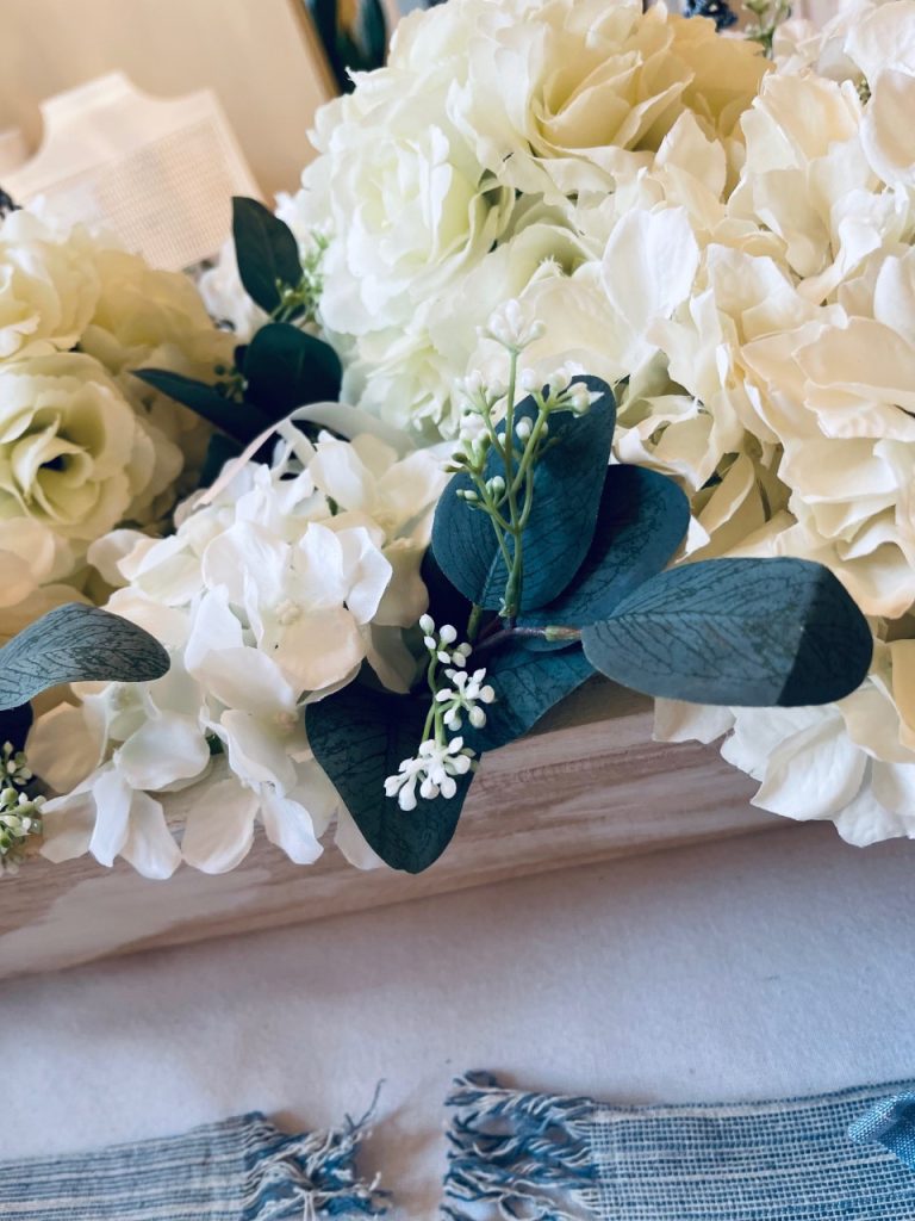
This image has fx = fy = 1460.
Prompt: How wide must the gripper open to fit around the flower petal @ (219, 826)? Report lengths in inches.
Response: 1 inch

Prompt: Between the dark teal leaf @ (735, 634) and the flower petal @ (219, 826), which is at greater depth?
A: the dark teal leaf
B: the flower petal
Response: B: the flower petal

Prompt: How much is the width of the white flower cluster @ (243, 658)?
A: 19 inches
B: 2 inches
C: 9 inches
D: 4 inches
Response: D: 4 inches

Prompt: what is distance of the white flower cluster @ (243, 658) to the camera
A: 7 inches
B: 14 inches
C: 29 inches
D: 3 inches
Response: B: 14 inches

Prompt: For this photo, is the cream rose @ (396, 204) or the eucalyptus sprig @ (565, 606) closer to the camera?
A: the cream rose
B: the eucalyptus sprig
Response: B: the eucalyptus sprig

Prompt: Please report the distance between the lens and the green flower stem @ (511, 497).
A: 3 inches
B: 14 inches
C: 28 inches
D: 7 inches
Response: B: 14 inches

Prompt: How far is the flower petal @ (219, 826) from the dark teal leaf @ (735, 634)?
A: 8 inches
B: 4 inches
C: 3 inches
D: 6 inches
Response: D: 6 inches

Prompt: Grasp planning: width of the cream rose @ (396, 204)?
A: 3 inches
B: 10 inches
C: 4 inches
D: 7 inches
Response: A: 3 inches

